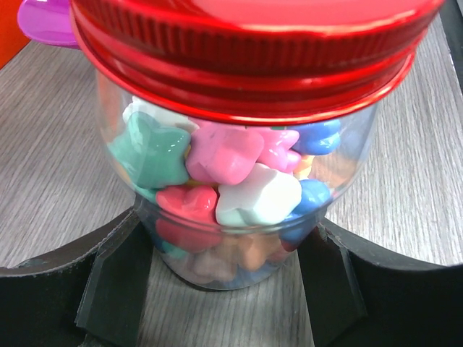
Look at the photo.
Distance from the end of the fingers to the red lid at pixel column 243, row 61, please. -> 4 inches
